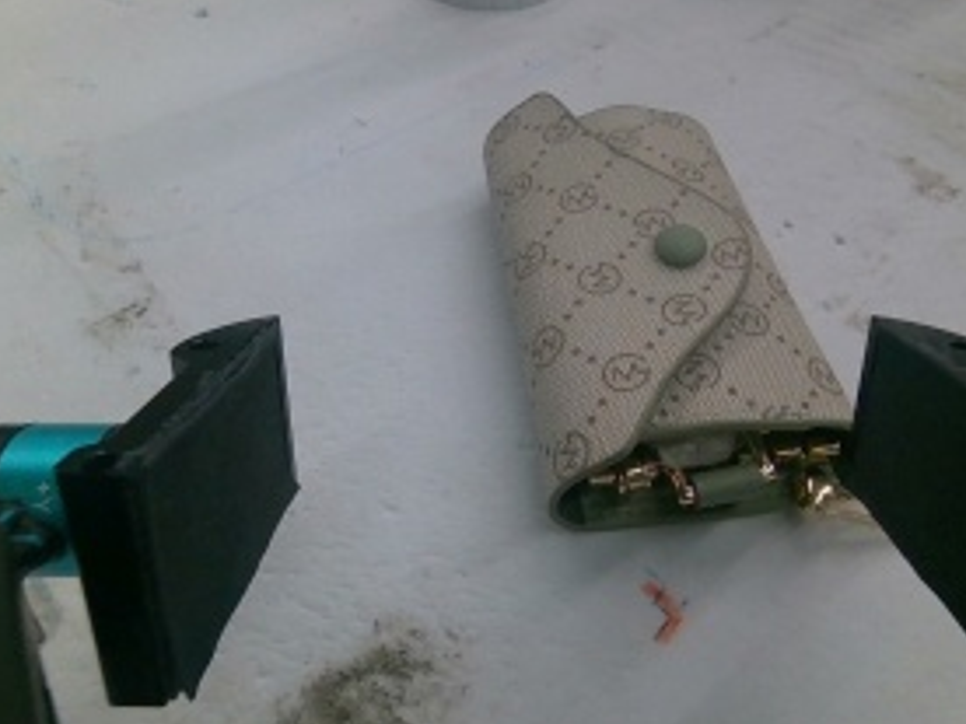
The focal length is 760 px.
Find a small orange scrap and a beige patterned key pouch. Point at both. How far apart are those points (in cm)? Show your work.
Small orange scrap: pixel (656, 589), depth ≈ 13.7 cm
Beige patterned key pouch: pixel (687, 396), depth ≈ 13.5 cm
Offset in the image plane ≈ 3.5 cm
Depth offset = 13.7 - 13.5 = 0.2 cm
Straight-line distance = √(offset in the image plane² + depth offset²) = √(3.5² + 0.2²) = 3.5 cm
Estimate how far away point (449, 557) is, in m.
0.140
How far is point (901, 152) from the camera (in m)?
0.234
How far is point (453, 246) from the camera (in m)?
0.200
